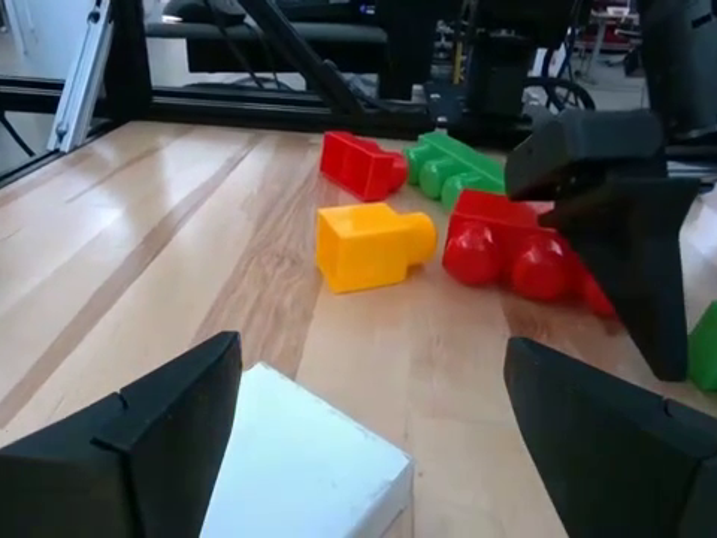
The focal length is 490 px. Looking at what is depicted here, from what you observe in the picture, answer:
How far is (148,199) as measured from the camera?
12.36 inches

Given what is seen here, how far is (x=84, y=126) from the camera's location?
402 millimetres

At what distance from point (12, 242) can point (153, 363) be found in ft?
0.457

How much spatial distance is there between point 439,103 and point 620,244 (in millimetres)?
337

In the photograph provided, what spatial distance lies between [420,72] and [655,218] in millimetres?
653

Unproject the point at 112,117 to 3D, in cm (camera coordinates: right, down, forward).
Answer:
(-24.3, -15.0, 46.8)

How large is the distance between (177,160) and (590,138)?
31.1cm

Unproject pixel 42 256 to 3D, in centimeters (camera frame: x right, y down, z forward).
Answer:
(-16.4, -0.7, 24.3)

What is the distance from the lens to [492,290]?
0.246 meters

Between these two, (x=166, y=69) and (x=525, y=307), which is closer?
(x=525, y=307)

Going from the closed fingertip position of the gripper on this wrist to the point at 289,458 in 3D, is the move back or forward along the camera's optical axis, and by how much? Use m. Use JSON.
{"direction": "forward", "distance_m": 0.020}

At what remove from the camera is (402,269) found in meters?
0.243

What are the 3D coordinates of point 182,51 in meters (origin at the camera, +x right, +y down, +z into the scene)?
(-0.245, -0.303, 0.666)

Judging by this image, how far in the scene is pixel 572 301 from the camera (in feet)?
0.799

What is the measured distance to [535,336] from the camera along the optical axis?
21.7cm

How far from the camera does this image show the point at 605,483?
0.252 ft

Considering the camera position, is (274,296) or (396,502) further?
(274,296)

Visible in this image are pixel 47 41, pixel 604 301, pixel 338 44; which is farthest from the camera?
pixel 47 41

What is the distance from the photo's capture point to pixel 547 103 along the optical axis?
0.497 m

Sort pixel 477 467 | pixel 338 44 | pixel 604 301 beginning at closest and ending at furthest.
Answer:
pixel 477 467, pixel 604 301, pixel 338 44

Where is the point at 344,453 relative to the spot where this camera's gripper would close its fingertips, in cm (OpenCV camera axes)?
(-0.8, 3.1, 2.3)

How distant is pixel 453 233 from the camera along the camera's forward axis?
0.813 feet

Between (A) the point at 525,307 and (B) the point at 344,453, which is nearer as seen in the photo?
(B) the point at 344,453

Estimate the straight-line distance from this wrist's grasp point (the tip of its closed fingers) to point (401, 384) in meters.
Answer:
0.079

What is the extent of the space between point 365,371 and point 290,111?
0.341 meters

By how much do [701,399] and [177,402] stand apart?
19.8 cm

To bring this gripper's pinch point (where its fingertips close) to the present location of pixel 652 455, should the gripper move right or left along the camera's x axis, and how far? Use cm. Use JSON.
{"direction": "right", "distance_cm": 3.5}
